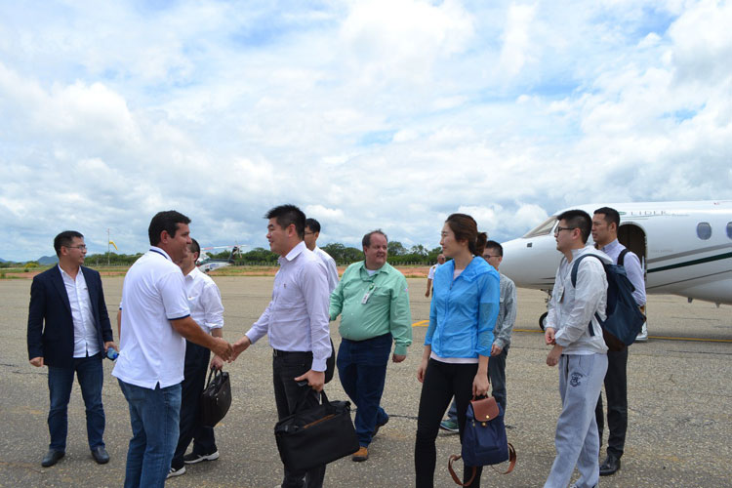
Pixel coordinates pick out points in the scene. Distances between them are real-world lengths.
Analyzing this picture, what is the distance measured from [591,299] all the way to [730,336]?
33.1 ft

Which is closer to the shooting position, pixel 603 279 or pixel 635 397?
pixel 603 279

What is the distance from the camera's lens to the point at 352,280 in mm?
4660

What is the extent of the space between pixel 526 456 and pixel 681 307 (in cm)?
1546

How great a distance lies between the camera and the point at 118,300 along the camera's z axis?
2072 cm

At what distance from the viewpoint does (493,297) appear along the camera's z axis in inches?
126

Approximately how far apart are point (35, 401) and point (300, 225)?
4613 millimetres

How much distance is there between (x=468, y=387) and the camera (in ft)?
10.4

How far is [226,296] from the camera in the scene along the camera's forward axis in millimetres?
22594

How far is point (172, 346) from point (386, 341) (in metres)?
2.07

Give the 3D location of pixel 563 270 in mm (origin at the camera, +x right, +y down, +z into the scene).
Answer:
(1418, 193, 3598)

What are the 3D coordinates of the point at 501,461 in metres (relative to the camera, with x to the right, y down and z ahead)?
(0.82, 1.32, 3.05)

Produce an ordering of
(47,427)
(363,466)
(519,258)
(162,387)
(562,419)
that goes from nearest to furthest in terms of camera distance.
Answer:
(162,387) → (562,419) → (363,466) → (47,427) → (519,258)

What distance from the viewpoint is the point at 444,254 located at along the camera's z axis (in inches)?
131

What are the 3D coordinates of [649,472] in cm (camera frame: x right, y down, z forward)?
(221, 178, 390)

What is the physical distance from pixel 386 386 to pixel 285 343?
333 cm

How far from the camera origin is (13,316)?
14953 millimetres

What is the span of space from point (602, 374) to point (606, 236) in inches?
56.3

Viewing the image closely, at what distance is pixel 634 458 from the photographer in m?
4.19

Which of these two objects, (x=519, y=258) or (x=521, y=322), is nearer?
(x=519, y=258)

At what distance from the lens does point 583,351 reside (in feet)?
10.7

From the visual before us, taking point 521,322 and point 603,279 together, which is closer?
point 603,279

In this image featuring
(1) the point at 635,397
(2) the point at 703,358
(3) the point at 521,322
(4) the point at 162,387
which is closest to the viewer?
(4) the point at 162,387
